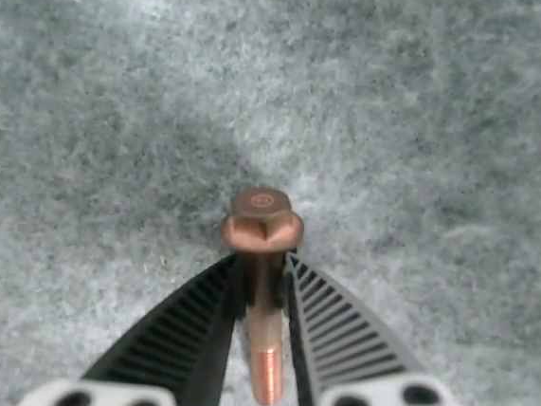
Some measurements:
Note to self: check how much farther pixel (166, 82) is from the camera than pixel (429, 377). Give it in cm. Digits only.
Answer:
5.1
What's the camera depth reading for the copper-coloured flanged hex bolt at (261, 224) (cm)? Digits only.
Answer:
10.4
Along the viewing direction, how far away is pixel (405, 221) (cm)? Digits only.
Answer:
12.7
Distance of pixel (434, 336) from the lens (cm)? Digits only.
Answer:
13.3
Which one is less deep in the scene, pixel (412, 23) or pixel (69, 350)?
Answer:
pixel (412, 23)
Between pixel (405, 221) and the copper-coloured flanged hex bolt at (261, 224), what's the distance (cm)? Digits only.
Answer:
4.8
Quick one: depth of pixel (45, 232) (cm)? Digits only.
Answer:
13.9
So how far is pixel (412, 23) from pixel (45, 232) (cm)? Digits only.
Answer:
12.8
